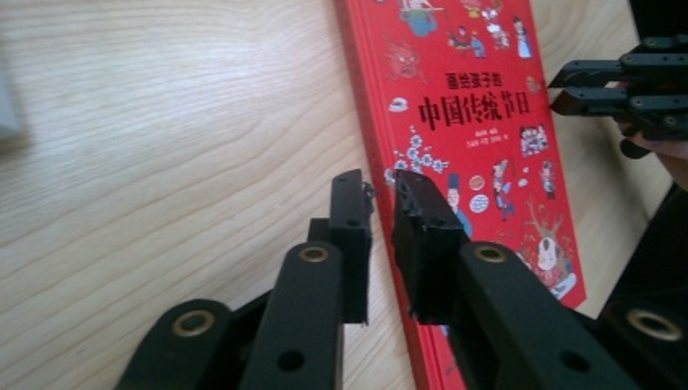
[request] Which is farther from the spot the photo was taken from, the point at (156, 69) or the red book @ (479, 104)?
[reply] The red book @ (479, 104)
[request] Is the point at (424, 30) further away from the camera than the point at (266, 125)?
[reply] Yes
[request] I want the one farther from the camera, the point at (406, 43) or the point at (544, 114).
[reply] The point at (544, 114)
